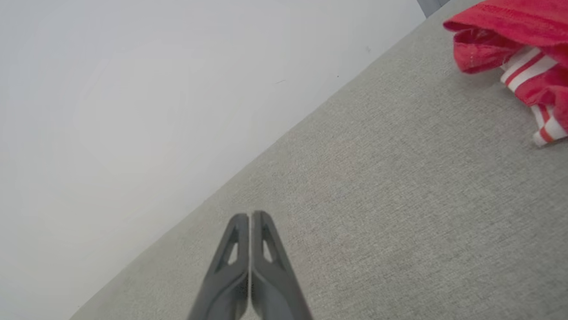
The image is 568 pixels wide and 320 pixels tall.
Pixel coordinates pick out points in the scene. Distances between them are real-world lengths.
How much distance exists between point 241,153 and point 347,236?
1.410 ft

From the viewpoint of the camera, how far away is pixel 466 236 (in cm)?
19.3

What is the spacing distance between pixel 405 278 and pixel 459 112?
0.135 meters

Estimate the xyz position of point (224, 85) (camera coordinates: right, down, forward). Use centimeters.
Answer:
(-11.0, -13.7, 58.2)

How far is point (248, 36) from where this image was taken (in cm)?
55.1

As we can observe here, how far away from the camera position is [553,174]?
0.186m

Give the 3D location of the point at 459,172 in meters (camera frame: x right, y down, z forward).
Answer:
(0.114, 0.009, 0.222)

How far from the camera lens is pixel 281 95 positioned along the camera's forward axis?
23.91 inches

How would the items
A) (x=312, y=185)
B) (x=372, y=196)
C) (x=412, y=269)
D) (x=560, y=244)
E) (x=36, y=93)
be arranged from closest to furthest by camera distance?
(x=560, y=244) < (x=412, y=269) < (x=372, y=196) < (x=312, y=185) < (x=36, y=93)

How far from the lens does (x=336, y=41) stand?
57.9 centimetres

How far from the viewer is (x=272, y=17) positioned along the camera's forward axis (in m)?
0.544

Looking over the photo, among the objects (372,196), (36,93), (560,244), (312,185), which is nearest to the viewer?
(560,244)

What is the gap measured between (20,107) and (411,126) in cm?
64.0

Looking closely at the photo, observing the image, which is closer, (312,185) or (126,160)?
(312,185)

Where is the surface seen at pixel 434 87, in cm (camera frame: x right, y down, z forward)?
(12.9, -6.3, 29.5)

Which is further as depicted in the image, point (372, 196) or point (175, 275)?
point (175, 275)

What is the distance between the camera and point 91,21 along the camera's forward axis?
0.492 metres

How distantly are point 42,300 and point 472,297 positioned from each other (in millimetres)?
844

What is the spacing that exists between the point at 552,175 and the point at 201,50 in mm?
504

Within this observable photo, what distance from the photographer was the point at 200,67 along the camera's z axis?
0.560m

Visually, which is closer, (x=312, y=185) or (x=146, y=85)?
(x=312, y=185)

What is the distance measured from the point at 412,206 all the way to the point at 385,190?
26 millimetres

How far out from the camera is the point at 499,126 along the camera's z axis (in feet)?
0.745
